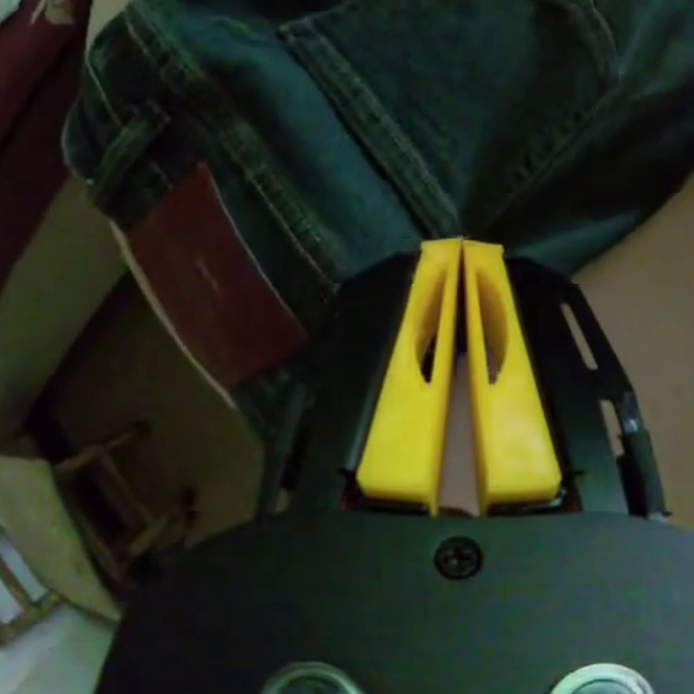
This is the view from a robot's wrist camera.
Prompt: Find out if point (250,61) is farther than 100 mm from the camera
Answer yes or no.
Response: Yes.

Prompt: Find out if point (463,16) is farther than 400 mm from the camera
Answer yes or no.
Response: No.

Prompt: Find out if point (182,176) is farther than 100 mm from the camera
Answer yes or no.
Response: Yes.

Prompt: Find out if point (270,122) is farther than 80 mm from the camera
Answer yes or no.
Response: Yes.

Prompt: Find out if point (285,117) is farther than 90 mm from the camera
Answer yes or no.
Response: Yes.

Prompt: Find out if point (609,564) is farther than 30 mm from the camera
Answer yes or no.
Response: Yes.

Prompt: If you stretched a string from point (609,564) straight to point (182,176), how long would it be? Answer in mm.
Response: 240 mm.

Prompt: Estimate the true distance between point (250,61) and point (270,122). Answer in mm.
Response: 38 mm.

